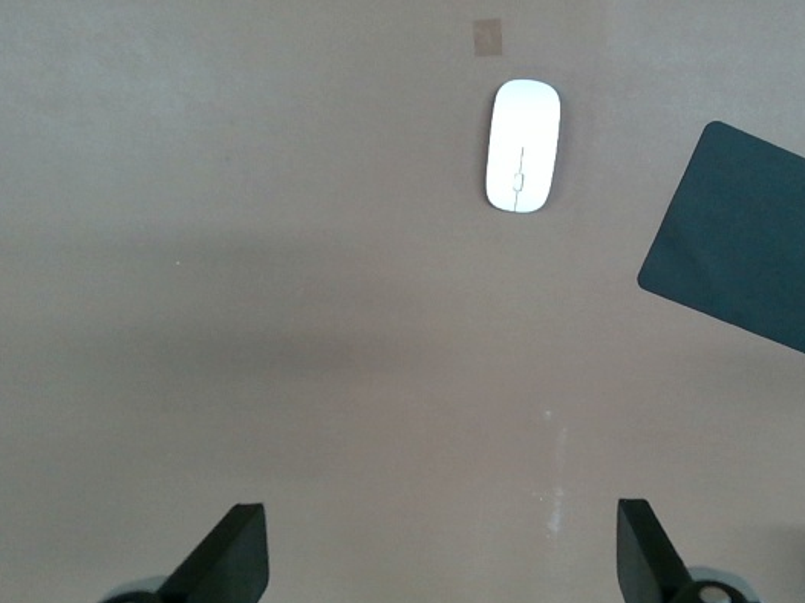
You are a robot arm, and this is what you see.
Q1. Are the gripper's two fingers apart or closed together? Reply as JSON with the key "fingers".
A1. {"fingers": "apart"}

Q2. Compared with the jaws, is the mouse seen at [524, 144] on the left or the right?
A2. From what I can see, right.

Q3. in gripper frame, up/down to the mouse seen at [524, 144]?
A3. A correction of 154 mm up.

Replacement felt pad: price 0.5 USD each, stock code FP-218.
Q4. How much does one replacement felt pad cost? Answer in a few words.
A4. 0.5 USD

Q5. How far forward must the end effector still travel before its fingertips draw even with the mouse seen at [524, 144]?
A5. Close to 357 mm.

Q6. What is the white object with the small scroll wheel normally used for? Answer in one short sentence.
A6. It is used to move the pointer and click on things on a computer.

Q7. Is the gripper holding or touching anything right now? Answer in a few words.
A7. No, nothing

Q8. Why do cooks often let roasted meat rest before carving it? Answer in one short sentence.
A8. Resting helps the meat keep more of its juices when it is cut.

